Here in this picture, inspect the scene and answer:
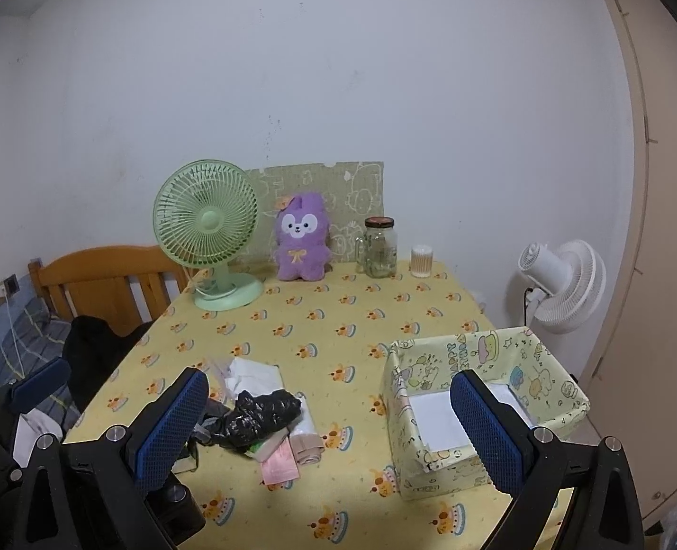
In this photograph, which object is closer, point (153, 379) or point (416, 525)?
point (416, 525)

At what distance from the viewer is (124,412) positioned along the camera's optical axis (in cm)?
31.6

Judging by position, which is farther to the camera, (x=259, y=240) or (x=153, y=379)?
(x=259, y=240)

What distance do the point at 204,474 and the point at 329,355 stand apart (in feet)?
0.877

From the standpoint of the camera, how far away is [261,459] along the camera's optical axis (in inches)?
10.33

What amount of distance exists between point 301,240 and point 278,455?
1.673 feet

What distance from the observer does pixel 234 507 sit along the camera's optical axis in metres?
0.215

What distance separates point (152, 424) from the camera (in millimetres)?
67

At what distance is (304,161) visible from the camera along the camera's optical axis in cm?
72.1

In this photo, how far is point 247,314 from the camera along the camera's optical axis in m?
0.587

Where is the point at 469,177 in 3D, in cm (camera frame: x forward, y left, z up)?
(73.1, -36.9, 27.6)

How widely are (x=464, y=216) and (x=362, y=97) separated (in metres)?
0.432

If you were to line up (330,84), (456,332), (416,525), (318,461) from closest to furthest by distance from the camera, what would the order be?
(416,525)
(318,461)
(456,332)
(330,84)

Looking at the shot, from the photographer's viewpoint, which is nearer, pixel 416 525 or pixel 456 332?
pixel 416 525

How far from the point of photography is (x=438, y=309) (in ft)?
1.871

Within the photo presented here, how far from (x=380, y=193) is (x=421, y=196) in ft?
0.376

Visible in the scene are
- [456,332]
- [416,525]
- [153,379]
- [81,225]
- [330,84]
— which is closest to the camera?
[416,525]

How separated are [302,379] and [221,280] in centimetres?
35.7

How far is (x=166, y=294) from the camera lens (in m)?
0.846

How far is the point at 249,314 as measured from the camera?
23.09 inches

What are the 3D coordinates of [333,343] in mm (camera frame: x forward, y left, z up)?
(487, 9, -116)

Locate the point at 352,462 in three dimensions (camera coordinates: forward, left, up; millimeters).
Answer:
(276, -17, -206)

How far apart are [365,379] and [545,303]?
2.089ft
